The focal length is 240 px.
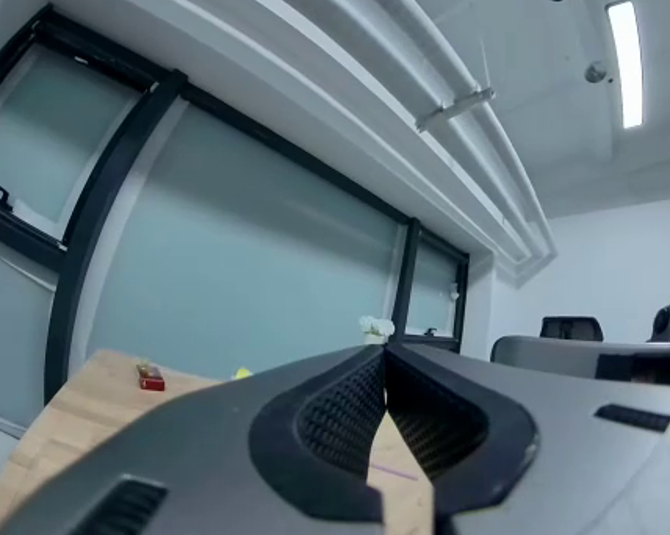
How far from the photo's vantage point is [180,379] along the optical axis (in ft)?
1.883

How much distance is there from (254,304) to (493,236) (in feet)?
6.682

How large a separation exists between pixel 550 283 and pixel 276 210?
280.5 centimetres

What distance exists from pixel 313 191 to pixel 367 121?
0.461 meters

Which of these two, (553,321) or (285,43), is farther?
(553,321)

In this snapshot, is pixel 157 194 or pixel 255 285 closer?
pixel 157 194

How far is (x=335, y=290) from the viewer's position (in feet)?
4.266

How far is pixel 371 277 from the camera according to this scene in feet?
4.739

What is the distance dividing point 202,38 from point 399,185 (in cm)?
113.3

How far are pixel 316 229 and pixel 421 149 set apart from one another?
28.96 inches

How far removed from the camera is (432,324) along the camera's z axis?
1765mm

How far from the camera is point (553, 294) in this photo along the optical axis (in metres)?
1.937

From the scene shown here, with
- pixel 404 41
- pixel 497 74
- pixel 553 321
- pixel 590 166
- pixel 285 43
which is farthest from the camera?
pixel 590 166

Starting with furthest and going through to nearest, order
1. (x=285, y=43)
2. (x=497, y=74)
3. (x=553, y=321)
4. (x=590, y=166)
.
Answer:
1. (x=590, y=166)
2. (x=497, y=74)
3. (x=553, y=321)
4. (x=285, y=43)

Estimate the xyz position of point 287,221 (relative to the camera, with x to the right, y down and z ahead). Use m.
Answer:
(-0.237, -0.220, 1.145)

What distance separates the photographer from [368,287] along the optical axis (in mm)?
1432

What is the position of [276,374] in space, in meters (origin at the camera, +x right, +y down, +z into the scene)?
(-0.025, 0.045, 0.098)

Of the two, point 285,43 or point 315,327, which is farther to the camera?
point 315,327

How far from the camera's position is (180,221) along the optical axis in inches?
34.88

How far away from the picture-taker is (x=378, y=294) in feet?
4.821

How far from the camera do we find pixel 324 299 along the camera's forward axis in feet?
4.137

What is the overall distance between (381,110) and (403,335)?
1.308 metres

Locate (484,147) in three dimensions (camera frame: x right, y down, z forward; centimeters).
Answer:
(83.8, -66.1, 104.7)
